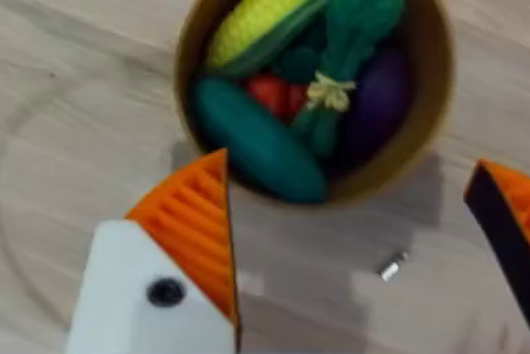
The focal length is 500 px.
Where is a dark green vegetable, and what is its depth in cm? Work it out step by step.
Pixel: (260, 140)
Opposite edges: (196, 90), (320, 200)
Apparent size = √((320 - 196)² + (200 - 90)²) = 166 px
True size ≈ 9.5 cm
Depth = focal length · true size / apparent size = 500 · 9.5 / 166 = 28.6 cm
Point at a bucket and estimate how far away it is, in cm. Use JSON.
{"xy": [425, 99], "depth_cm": 27.4}
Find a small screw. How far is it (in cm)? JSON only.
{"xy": [394, 267], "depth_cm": 35.1}
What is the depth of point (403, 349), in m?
0.349
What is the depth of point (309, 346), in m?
0.350
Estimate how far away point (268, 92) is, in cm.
28.9
